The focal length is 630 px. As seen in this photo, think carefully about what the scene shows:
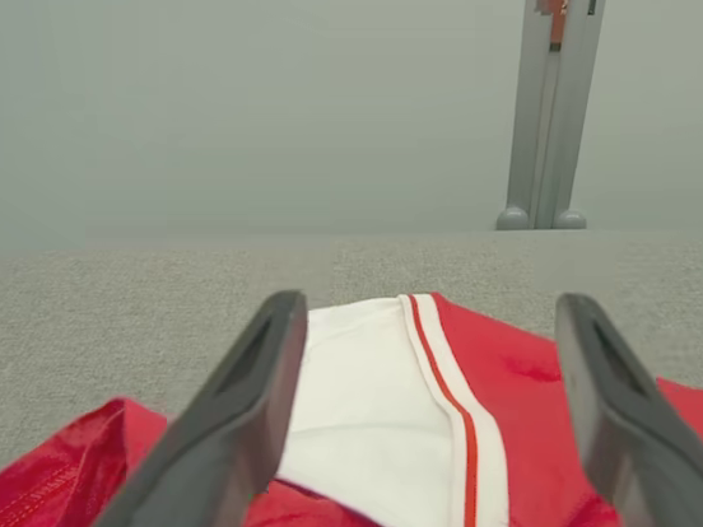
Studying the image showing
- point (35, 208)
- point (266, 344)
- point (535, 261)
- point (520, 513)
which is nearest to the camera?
point (266, 344)

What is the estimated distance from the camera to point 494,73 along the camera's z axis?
2.208ft

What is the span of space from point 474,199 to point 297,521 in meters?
0.606

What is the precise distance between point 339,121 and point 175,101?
0.178 m

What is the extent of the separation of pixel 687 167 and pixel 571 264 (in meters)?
0.430

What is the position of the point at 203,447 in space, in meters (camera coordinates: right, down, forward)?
(-0.017, 0.022, 0.076)

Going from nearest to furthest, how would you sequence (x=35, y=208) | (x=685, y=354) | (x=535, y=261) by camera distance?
(x=685, y=354) → (x=535, y=261) → (x=35, y=208)

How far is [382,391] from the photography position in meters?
0.256

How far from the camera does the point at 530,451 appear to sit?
0.677 feet

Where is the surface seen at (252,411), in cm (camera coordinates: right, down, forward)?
(-1.2, 1.9, 8.1)

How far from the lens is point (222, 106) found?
2.295 feet

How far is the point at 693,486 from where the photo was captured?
0.219 feet

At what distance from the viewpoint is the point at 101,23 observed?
2.164 ft

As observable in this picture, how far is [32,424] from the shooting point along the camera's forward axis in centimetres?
28.5

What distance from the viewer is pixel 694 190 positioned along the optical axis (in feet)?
2.365

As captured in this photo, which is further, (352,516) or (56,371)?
(56,371)

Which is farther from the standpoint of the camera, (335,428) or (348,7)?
(348,7)

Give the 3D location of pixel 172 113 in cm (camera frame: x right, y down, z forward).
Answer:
(-19.3, -16.4, 70.5)

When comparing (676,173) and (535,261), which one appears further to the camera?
(676,173)

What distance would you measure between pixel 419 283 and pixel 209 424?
294 millimetres

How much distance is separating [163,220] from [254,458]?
0.723m

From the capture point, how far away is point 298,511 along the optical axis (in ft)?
0.619

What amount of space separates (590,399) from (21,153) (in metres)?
0.774
